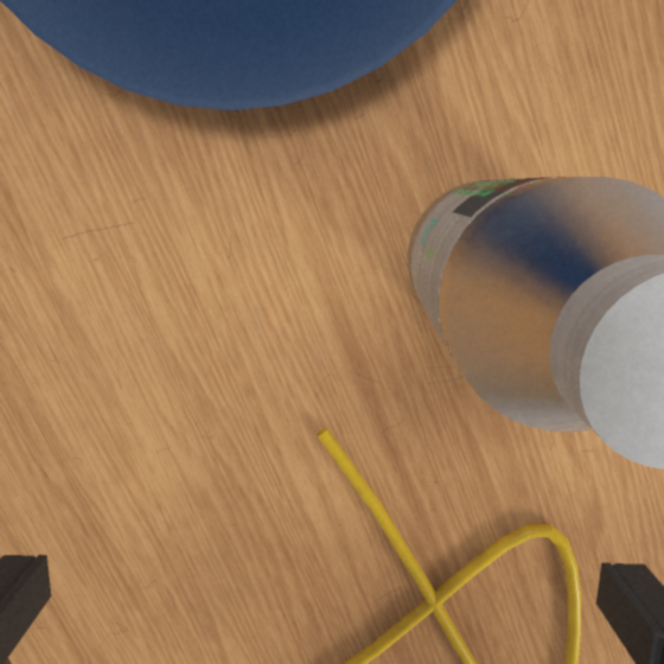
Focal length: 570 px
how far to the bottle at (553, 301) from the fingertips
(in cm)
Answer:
I estimate 6.8 centimetres.
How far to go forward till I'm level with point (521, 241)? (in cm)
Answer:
Point (521, 241): 0.9 centimetres.
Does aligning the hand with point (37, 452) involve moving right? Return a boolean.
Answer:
false
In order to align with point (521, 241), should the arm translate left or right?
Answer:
right
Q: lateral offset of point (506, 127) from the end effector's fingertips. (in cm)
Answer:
6.2 centimetres right or so.
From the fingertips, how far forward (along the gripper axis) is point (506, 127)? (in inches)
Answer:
Roughly 4.3 inches.
